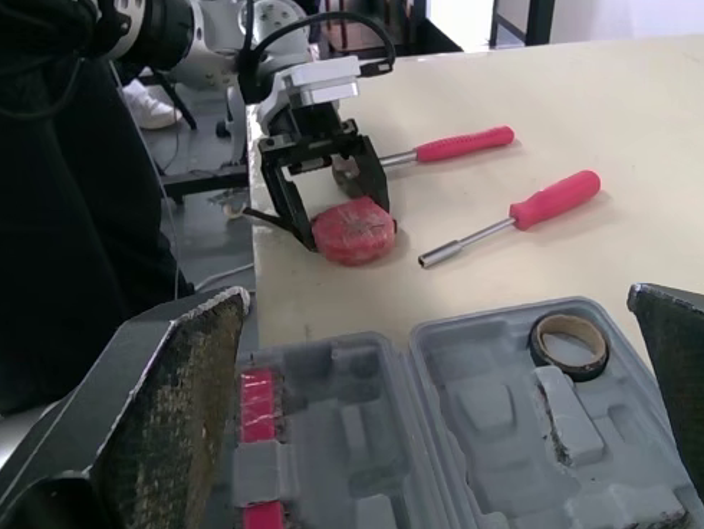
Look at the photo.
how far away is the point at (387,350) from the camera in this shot 30.5 centimetres
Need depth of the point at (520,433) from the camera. 26.5 centimetres
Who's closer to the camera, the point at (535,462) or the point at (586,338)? the point at (535,462)
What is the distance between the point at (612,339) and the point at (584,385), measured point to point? 3.6 centimetres
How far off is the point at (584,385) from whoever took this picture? 28.5 centimetres
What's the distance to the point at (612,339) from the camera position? 30.1 centimetres
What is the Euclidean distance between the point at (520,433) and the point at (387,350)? 8.1 centimetres
